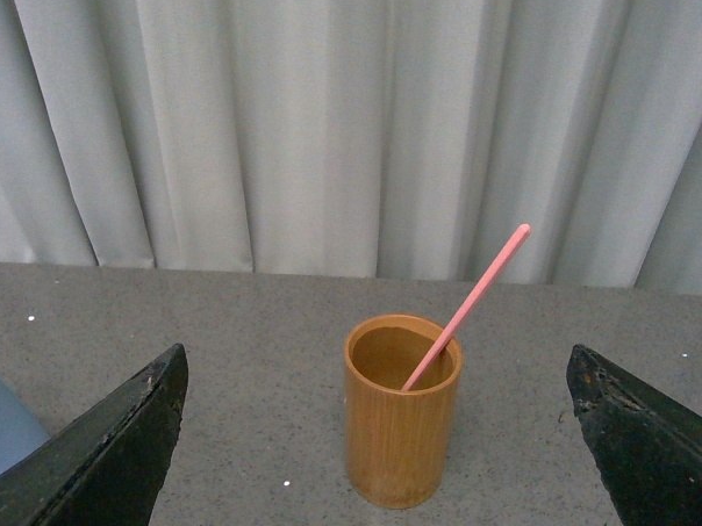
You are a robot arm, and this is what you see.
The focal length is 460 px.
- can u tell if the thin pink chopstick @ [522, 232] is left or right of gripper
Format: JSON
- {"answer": "right"}
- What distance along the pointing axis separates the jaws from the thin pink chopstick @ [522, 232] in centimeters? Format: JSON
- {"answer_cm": 18.4}
